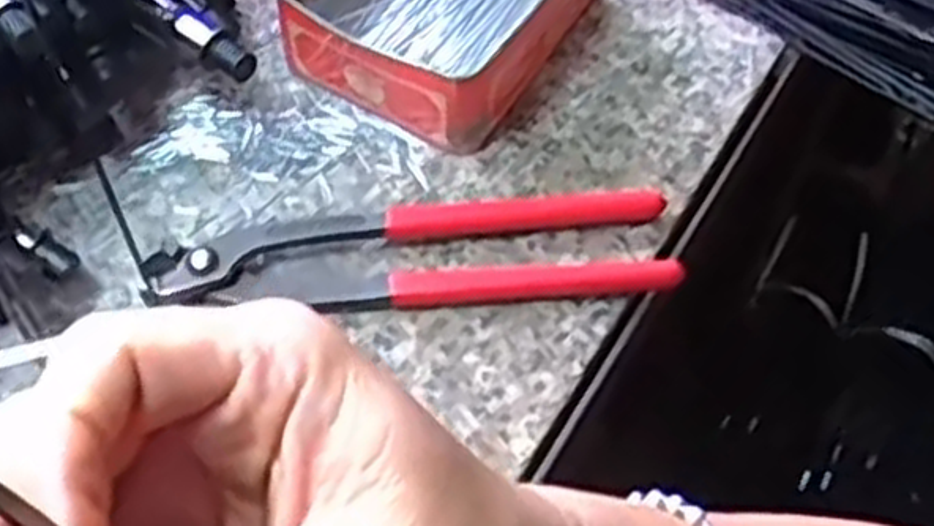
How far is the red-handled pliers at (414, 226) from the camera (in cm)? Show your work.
Edge pixels: (148, 298), (674, 264)
Physical size parallel to the image plane ≈ 19.6 cm
Size in pixels = sqrt((674 - 148)^2 + (298 - 264)^2) = 527 px
Focal length ≈ 1130 px
Distance = focal length * physical size / size in pixels = 1130 * 19.6 / 527 = 42.0 cm
